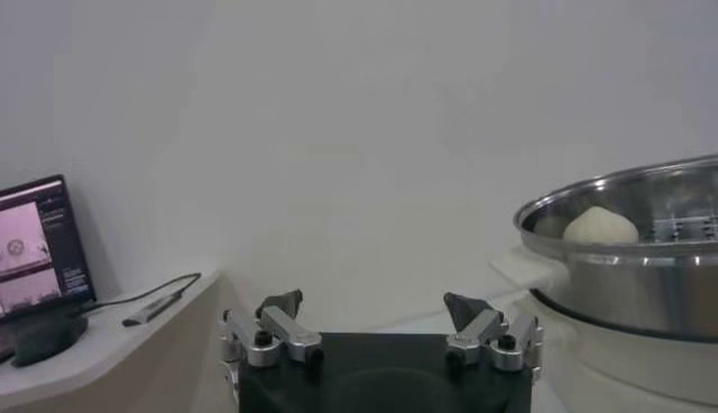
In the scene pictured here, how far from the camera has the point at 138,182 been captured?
713 millimetres

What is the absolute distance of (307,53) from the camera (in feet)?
2.194

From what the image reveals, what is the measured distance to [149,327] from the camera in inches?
19.27

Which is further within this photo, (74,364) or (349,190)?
(349,190)

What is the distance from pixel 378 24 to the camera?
65.6 cm

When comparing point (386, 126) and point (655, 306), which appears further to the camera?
point (386, 126)

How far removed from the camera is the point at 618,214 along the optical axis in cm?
43.9

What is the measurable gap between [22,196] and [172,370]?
0.444 m

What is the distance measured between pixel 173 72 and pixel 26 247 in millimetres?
439

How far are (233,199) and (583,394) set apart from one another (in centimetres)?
61.5

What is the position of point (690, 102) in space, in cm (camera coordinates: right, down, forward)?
(58.0, -18.5, 64.2)

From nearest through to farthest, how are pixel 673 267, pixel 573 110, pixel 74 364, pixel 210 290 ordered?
pixel 673 267 < pixel 74 364 < pixel 573 110 < pixel 210 290

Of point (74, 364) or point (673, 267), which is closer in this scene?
point (673, 267)

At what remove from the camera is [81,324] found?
1.733 ft

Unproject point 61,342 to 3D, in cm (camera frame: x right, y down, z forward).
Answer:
(-39.2, 17.6, 47.8)

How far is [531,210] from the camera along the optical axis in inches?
17.87

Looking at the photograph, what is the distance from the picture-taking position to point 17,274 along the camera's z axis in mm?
700

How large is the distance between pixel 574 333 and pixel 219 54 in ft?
2.279

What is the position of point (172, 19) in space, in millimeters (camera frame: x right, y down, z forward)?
(-346, -345, 671)

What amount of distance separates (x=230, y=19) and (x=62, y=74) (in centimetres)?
34.3

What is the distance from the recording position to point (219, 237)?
0.721 m

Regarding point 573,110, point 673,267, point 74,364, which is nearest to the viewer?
point 673,267

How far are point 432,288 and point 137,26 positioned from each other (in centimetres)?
74.1
